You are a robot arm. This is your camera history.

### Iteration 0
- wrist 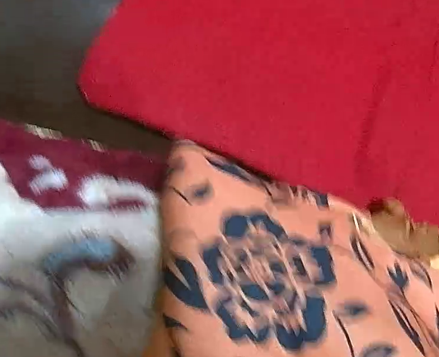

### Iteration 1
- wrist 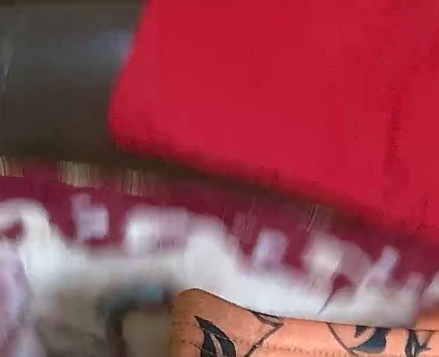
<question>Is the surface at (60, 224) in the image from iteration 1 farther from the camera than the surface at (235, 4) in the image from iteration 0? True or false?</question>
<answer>false</answer>
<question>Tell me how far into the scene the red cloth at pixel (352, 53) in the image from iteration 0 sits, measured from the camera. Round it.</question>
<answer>0.33 m</answer>
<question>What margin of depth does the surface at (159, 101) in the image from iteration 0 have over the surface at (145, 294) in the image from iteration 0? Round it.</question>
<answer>0.15 m</answer>
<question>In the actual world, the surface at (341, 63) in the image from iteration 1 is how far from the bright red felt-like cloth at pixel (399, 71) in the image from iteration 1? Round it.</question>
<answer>0.06 m</answer>
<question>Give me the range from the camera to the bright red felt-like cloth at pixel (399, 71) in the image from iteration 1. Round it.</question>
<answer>0.31 m</answer>
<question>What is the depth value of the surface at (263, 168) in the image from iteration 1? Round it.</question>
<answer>0.31 m</answer>
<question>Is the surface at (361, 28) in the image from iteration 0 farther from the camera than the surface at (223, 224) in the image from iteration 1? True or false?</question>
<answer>true</answer>
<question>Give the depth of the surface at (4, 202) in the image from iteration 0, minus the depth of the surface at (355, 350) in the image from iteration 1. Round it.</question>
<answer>0.04 m</answer>
